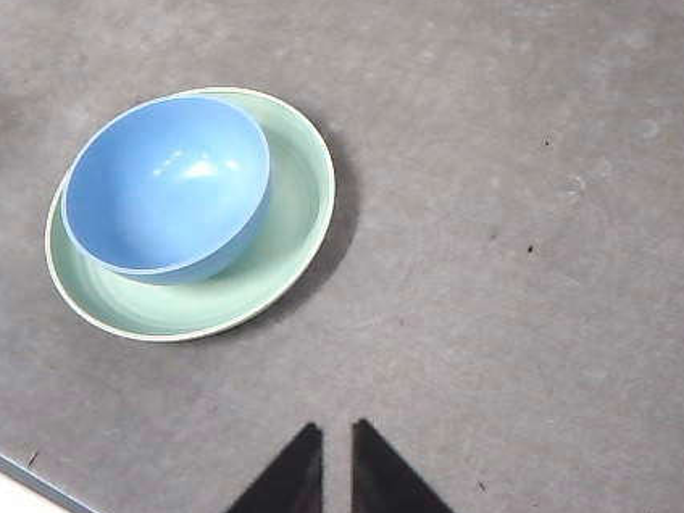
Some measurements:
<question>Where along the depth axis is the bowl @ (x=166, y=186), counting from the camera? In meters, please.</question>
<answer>approx. 0.508m</answer>
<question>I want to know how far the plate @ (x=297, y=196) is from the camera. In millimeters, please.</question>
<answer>approx. 494mm</answer>
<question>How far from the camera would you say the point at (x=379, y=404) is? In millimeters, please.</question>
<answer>approx. 420mm</answer>
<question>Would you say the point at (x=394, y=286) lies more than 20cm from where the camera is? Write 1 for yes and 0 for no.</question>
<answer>1</answer>
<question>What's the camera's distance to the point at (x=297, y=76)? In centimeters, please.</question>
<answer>approx. 55.7cm</answer>
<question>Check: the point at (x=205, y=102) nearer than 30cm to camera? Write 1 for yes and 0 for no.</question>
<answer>0</answer>
